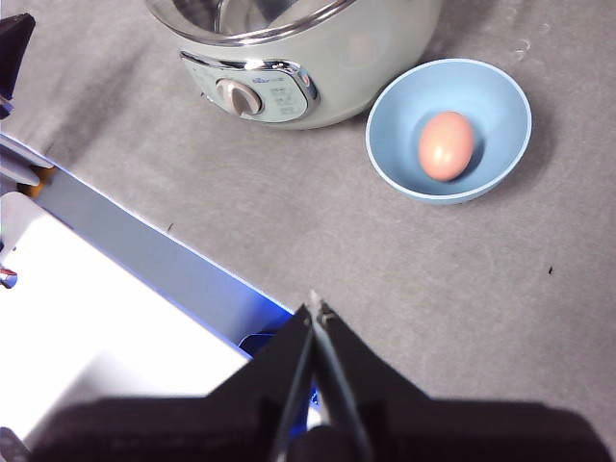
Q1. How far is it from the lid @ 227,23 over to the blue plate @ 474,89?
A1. The lid @ 227,23 and the blue plate @ 474,89 are 0.237 m apart.

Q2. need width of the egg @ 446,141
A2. A grasp on the egg @ 446,141 requires a jaw opening of about 0.042 m.

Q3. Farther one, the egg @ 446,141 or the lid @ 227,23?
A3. Comparing how far the egg @ 446,141 and the lid @ 227,23 are from the camera, the farther is the lid.

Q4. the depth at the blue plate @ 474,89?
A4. The camera's distance to the blue plate @ 474,89 comes out to 0.356 m.

